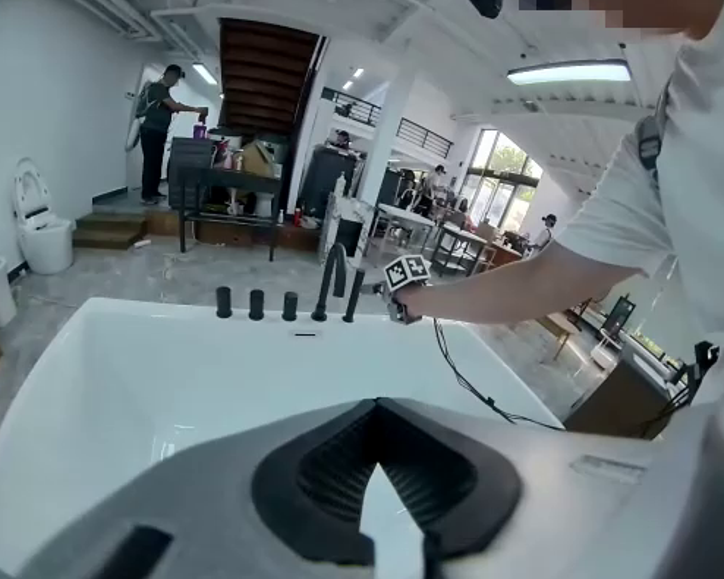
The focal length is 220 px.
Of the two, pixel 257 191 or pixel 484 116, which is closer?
pixel 257 191

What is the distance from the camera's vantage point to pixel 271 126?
11.308ft

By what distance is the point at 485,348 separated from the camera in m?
0.860

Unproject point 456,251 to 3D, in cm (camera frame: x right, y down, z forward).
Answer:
(172.8, -70.7, 383.8)

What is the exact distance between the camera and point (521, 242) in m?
4.295

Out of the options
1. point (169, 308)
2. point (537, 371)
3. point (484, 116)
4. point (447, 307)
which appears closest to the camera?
point (447, 307)

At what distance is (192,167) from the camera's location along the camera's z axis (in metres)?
1.620

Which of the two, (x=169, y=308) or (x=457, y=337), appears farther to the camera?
(x=457, y=337)

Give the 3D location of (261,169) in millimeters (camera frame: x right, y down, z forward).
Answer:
(-1122, -1345, 2194)

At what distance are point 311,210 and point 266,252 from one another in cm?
84.8

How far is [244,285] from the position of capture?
1807 mm

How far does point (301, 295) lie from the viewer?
192.9 cm

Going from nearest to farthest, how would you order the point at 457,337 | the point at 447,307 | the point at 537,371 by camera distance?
the point at 447,307
the point at 457,337
the point at 537,371

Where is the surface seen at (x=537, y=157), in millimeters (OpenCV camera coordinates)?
(3406, -2623, 3275)

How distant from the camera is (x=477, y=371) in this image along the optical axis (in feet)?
2.640

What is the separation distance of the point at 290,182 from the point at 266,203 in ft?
1.414

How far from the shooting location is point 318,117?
3105 millimetres

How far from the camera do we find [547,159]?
322.9cm

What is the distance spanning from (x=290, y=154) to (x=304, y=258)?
5.655 ft

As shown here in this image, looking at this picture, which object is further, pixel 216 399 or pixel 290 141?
pixel 290 141

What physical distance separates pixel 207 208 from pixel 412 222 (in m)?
2.572

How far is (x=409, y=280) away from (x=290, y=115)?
4365 mm

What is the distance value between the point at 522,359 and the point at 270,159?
3.598 meters
